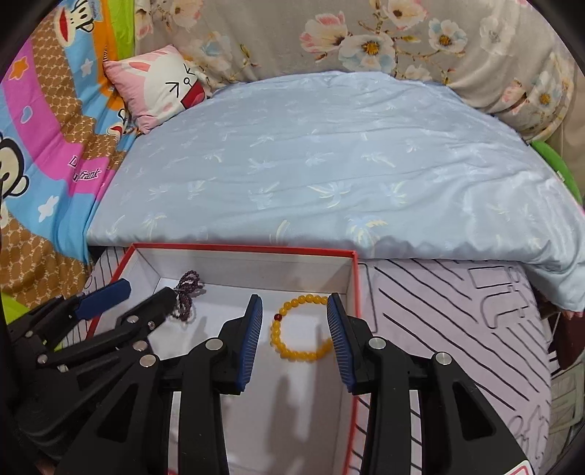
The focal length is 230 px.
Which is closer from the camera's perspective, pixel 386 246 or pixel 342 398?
pixel 342 398

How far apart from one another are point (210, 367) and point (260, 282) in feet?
0.489

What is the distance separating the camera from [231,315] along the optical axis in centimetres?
20.8

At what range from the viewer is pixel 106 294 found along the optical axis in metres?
0.128

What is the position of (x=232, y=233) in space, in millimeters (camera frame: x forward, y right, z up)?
(231, -64, 13)

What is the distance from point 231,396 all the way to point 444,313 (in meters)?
0.211

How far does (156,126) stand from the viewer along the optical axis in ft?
1.920

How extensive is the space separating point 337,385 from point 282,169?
0.876 ft

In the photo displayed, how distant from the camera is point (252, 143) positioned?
36.8 cm

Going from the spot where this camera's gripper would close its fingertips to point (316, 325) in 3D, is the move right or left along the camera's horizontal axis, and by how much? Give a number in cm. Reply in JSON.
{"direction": "right", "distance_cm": 2.0}

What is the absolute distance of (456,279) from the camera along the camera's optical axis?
20.0cm

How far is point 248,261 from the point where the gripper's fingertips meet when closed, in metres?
0.077

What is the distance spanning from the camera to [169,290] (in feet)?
0.445

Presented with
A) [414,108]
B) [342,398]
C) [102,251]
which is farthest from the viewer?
[414,108]

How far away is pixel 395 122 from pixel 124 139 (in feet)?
2.418

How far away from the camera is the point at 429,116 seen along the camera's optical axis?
44.8cm

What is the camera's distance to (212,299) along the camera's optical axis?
8.74 inches

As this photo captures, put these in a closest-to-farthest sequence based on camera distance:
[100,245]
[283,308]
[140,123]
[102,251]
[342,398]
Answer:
[342,398] < [283,308] < [100,245] < [102,251] < [140,123]

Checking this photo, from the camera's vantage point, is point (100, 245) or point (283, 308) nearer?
point (283, 308)

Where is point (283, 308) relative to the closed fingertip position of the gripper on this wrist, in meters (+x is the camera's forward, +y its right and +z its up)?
(0.076, -0.010, -0.021)

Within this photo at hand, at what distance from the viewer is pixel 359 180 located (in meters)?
0.266

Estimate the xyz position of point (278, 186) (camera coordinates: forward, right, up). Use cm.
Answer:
(27.7, -1.9, 7.5)

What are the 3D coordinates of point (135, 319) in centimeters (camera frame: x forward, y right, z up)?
(9.4, -8.4, -3.9)

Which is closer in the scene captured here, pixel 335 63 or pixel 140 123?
pixel 140 123

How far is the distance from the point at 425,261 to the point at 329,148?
0.718 ft

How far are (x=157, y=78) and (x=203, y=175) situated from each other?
598 millimetres

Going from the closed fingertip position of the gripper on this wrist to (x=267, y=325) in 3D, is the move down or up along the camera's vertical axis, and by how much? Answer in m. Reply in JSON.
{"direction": "down", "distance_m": 0.037}
